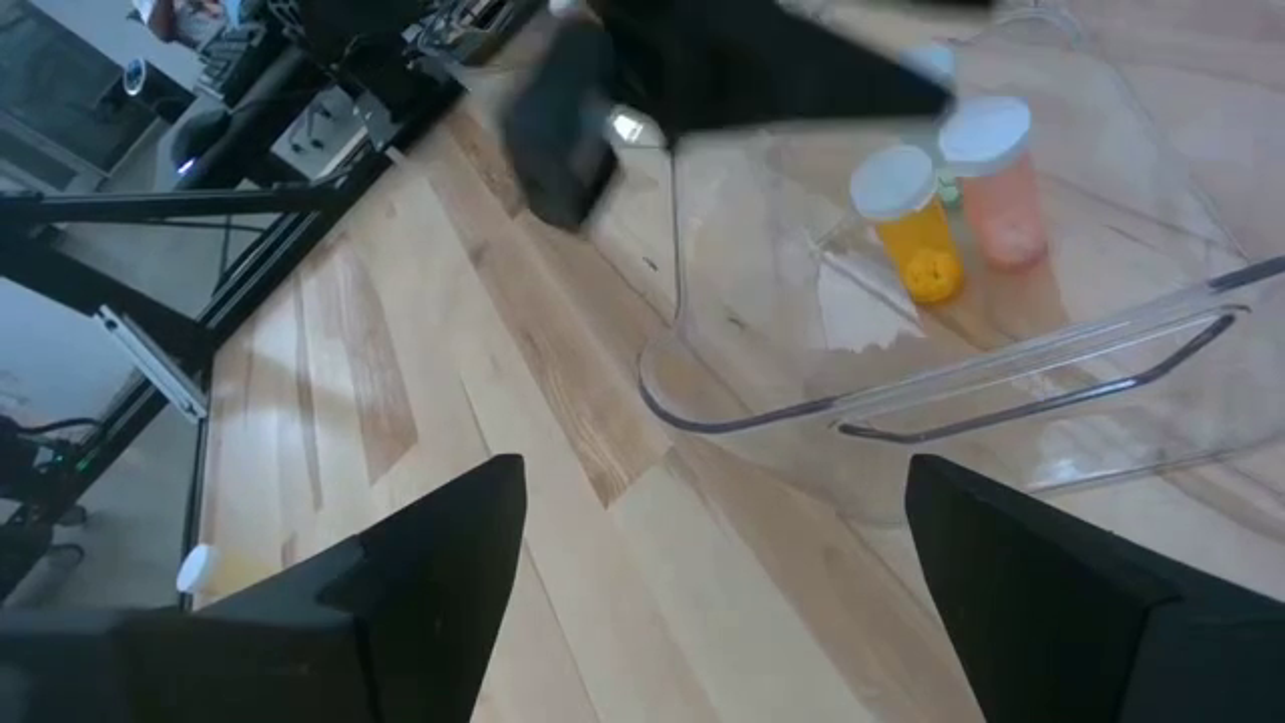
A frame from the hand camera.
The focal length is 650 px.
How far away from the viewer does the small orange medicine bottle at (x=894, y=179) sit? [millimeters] Approximately 219 millimeters.
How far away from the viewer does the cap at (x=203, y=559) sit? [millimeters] Approximately 365 millimeters.
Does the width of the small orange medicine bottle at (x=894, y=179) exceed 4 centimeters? No.
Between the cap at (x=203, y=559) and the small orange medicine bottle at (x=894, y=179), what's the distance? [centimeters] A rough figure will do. About 41 centimeters.
